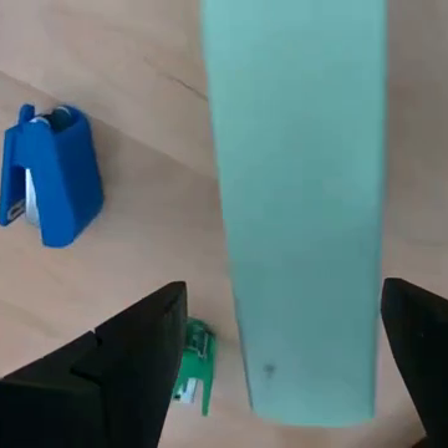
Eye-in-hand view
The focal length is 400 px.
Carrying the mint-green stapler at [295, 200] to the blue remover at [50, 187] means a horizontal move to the left in the frame.
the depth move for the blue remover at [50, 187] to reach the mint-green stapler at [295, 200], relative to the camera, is closer
